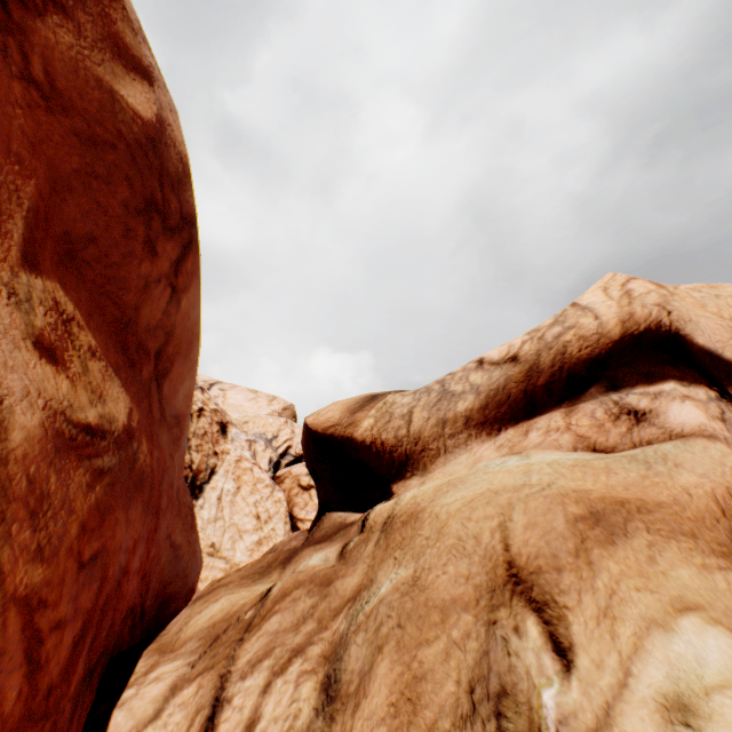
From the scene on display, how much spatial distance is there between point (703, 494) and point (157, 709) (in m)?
5.77

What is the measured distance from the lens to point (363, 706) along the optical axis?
9.39ft

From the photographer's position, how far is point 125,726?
3.54m

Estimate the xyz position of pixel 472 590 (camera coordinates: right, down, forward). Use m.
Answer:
(0.88, 1.86, 3.03)

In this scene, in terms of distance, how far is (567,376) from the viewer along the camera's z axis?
17.5 ft

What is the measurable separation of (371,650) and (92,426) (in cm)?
333

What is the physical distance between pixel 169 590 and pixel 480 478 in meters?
6.53

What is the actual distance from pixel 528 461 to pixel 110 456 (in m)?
4.80

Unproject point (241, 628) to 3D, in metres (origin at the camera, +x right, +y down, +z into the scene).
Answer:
(-1.38, 2.92, 4.07)

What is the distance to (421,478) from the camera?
5.69 metres

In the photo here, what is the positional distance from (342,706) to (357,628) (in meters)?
0.53

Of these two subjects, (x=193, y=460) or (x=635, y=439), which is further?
(x=193, y=460)

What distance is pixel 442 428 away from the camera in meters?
5.79

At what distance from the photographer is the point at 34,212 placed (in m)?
3.34

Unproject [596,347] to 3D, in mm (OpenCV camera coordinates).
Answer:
(3239, -265, 5145)

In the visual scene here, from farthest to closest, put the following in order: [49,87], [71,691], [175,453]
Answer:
[175,453]
[49,87]
[71,691]

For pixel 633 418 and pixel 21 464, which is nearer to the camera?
pixel 21 464

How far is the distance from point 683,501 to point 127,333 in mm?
6625

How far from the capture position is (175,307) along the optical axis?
6.27 meters

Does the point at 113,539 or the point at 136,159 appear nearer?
the point at 113,539

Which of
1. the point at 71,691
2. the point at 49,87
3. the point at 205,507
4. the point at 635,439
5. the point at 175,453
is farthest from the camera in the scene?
the point at 205,507

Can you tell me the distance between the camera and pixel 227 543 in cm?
2712

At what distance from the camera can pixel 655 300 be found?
5.12 m
